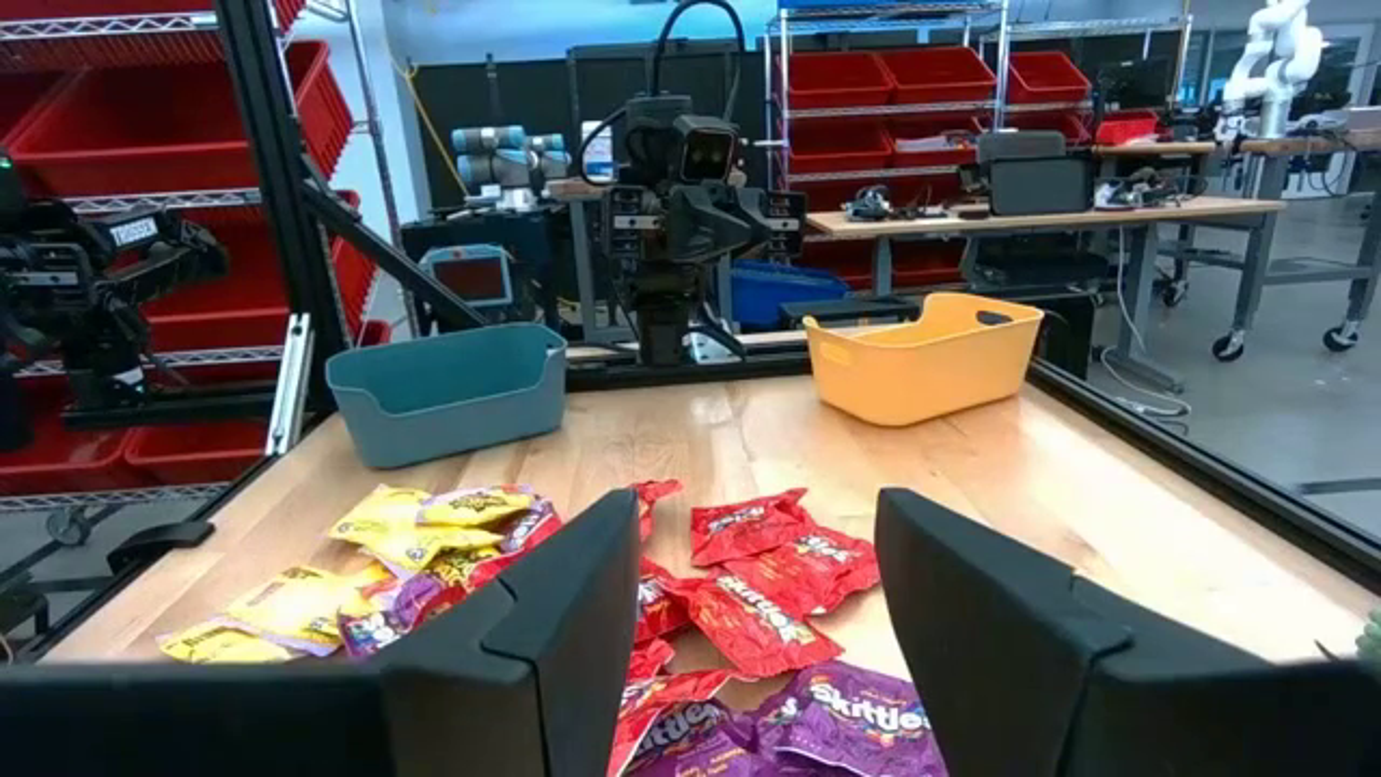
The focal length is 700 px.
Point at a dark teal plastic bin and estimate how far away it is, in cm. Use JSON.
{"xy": [447, 378], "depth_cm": 69.4}
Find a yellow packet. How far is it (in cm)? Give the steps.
Position in the image: (471, 506)
Edge pixels: (418, 511), (535, 502)
Apparent size = √((535 − 418)² + (511 − 502)²) = 117 px
Actual size ≈ 7.7 cm
Depth = focal length × actual size / apparent size = 700 × 7.7 / 117 = 46.1 cm
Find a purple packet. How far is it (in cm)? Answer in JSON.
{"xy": [846, 721], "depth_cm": 28.6}
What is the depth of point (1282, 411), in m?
2.510
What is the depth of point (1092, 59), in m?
3.178
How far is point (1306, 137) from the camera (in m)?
2.699
